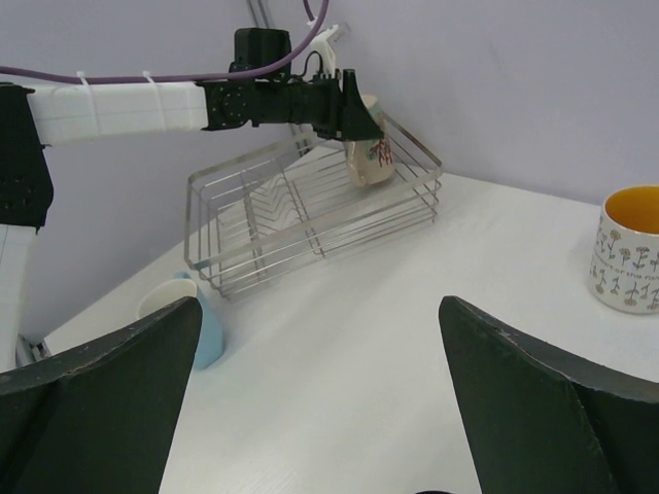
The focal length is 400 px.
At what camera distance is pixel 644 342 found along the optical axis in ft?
1.39

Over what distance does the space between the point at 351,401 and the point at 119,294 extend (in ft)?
1.68

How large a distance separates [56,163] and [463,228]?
0.69 metres

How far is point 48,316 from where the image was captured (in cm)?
75.3

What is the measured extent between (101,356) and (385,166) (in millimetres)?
691

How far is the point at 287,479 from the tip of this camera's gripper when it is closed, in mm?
345

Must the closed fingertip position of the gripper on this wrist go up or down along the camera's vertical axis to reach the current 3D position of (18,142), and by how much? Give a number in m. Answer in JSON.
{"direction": "up", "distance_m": 0.118}

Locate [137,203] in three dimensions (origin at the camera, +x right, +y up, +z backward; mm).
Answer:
(-384, 94, -803)

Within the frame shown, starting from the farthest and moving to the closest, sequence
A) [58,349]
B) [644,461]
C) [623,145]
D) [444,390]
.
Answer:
[58,349] → [623,145] → [444,390] → [644,461]

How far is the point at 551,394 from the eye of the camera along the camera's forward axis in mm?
78

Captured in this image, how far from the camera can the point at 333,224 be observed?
73.1cm

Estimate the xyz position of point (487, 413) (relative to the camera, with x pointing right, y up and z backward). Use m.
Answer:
(0.042, -0.044, -0.107)

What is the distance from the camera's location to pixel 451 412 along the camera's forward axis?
423 millimetres

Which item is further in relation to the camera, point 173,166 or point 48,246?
point 173,166

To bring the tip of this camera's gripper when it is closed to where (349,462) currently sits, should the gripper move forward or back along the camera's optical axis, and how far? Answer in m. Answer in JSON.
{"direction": "forward", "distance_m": 0.261}

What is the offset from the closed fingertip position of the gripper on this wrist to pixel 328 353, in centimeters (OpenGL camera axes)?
(0.3, -11.3, -37.2)

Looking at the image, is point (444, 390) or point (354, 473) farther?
point (444, 390)

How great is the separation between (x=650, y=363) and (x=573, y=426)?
1.468ft

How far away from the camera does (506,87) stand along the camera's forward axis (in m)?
0.60

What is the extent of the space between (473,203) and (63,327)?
75.1cm

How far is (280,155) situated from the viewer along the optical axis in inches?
40.29

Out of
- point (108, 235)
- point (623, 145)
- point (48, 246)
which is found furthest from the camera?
point (108, 235)

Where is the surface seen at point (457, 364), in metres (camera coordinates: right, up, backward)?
(0.042, -0.037, -0.131)

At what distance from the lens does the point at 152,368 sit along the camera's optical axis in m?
0.11

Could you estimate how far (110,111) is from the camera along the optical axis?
41.2 cm

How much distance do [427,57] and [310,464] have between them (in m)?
0.62

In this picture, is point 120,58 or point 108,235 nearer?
point 120,58
